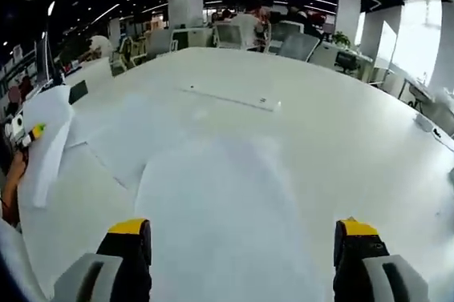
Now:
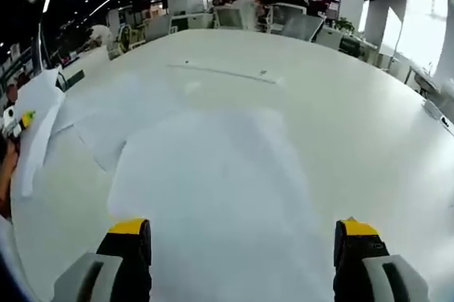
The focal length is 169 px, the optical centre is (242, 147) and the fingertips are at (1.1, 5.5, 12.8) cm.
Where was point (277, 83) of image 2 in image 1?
[275, 110]
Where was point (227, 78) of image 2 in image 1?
[231, 106]
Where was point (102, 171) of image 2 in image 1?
[121, 188]
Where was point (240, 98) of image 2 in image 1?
[243, 127]
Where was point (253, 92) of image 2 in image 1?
[254, 120]
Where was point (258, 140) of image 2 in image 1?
[259, 165]
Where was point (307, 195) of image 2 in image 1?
[301, 213]
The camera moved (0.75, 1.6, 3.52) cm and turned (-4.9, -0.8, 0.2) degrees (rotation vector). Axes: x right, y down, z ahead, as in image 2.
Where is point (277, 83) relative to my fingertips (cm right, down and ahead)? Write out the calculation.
In image 1: (275, 110)
Lens distortion: too large to triangulate
Depth by eye ≈ 30.0 cm
Right of the camera ≈ 6.5 cm
Down from the camera ≈ -12.1 cm
From the fingertips = (right, down, depth) − fingertips = (6.5, -12.1, 30.0) − (1.1, 5.5, 12.8) = (5.4, -17.6, 17.2) cm
Between the fingers? no
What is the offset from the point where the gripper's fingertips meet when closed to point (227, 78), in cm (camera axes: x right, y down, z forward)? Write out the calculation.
In image 1: (231, 106)
Lens distortion: too large to triangulate
Depth by eye ≈ 30.8 cm
Right of the camera ≈ -2.9 cm
Down from the camera ≈ -13.3 cm
From the fingertips = (right, down, depth) − fingertips = (-2.9, -13.3, 30.8) − (1.1, 5.5, 12.8) = (-4.0, -18.8, 18.0) cm
Between the fingers? no
